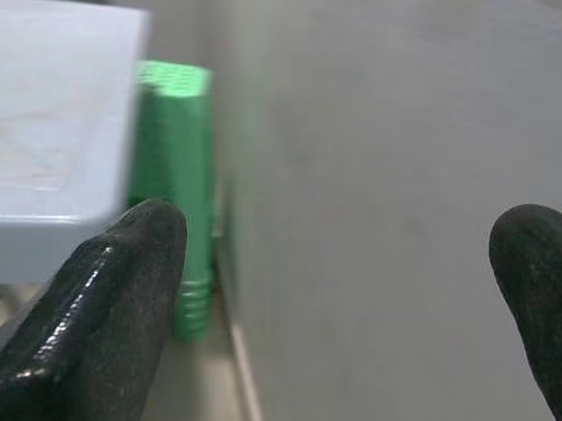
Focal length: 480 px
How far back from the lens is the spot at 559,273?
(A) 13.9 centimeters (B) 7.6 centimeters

(B)

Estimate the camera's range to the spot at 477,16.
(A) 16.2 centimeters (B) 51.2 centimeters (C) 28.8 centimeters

(C)

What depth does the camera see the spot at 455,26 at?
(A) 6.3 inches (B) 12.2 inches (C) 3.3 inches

(B)

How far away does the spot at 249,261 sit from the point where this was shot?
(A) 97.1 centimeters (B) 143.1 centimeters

(A)

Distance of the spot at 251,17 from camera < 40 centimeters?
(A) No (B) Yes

(A)

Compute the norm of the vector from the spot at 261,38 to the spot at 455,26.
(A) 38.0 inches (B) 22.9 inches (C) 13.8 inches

(B)

